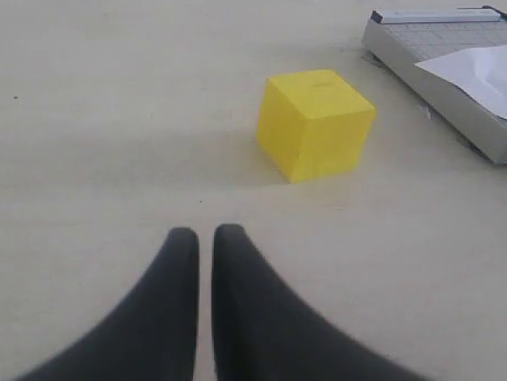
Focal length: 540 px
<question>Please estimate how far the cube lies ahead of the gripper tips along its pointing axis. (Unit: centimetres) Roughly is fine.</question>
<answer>The approach-axis offset between the TCP and the cube is 25 cm.</answer>
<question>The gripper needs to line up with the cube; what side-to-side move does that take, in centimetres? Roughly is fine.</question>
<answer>The arm's lateral step to align the jaws with the cube is 7 cm right.</answer>
